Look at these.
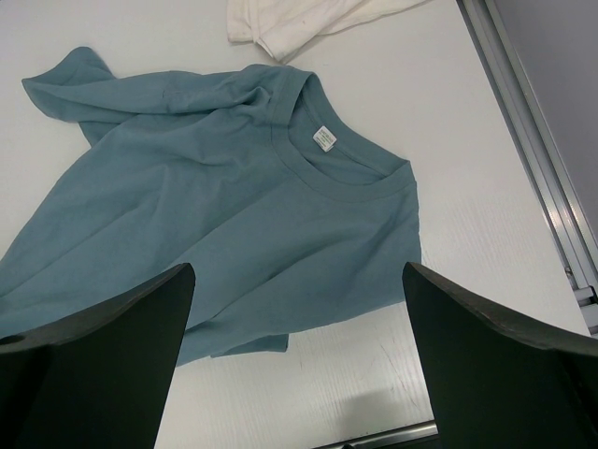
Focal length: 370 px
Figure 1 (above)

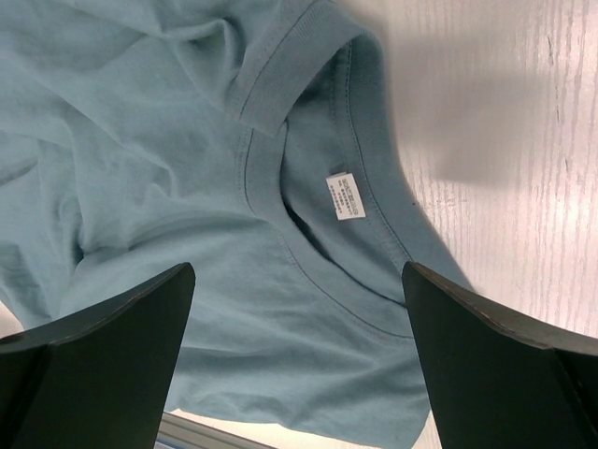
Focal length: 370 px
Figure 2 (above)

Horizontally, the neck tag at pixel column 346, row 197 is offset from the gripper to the right.
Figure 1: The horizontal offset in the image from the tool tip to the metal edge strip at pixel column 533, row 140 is 27.4cm to the right.
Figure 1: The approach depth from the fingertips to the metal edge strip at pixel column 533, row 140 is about 26.7cm.
